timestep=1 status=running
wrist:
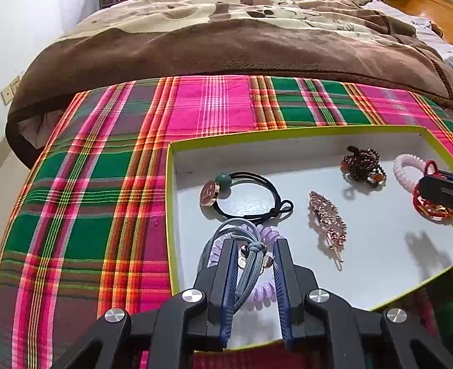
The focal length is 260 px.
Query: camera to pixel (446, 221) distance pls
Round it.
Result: approx. 17cm
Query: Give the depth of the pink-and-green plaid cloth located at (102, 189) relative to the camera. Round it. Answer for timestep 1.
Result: approx. 20cm
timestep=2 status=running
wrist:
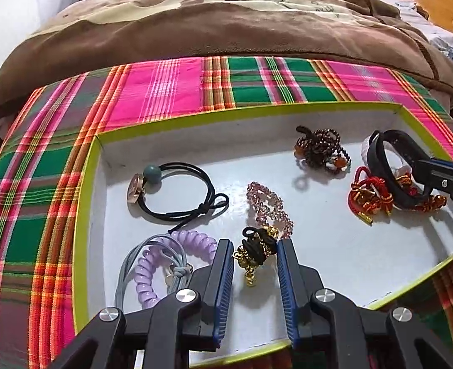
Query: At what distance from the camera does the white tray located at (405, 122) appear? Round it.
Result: approx. 20cm
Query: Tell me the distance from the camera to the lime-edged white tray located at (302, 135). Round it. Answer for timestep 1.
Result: approx. 21cm
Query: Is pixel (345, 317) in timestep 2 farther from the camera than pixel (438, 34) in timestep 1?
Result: nope
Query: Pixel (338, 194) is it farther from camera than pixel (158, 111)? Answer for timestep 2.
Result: nope
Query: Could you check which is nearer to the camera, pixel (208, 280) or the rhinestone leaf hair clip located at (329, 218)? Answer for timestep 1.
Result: pixel (208, 280)
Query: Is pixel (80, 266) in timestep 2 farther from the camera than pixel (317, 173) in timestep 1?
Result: nope
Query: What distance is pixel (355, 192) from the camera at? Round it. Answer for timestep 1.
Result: approx. 20cm
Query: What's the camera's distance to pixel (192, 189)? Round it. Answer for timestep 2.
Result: approx. 17cm
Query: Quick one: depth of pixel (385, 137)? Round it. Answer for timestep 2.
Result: approx. 17cm
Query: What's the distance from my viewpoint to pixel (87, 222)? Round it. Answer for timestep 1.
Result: approx. 18cm
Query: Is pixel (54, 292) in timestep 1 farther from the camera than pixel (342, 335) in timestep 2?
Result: yep
